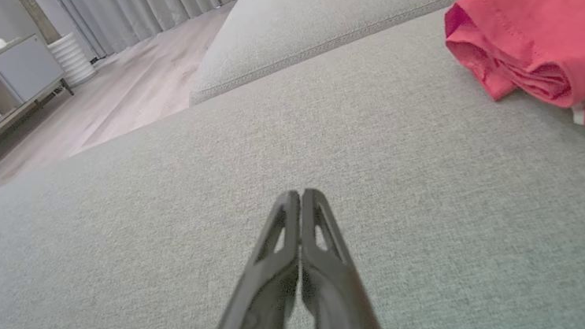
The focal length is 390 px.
Operator: Who's farther from the camera here, pixel (160, 37) or pixel (204, 143)?
1) pixel (160, 37)
2) pixel (204, 143)
Robot: 1) pixel (160, 37)
Operator: What's the depth of pixel (290, 222) in this frame?
1) 15.7 cm
2) 27.2 cm
3) 9.1 cm
4) 47.0 cm
Robot: 3) 9.1 cm
Operator: Determine the distance from pixel (270, 12) to pixel (290, 222).
1) 38.5 cm
2) 73.1 cm
3) 138.6 cm
4) 262.9 cm
Robot: 2) 73.1 cm
Operator: what depth is pixel (421, 112) at
1) 25.4 cm
2) 51.6 cm
3) 104.6 cm
4) 212.0 cm
Robot: 1) 25.4 cm
